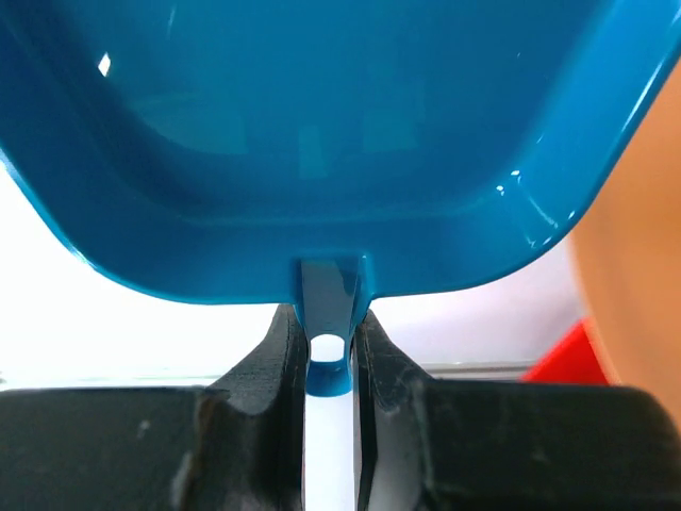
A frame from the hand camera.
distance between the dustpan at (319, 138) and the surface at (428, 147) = 0.03 meters
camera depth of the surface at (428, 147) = 0.11 meters
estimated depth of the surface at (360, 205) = 0.12 meters
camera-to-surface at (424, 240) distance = 0.11 meters
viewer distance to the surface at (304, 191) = 0.11 meters
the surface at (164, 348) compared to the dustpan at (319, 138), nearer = The dustpan at (319, 138)
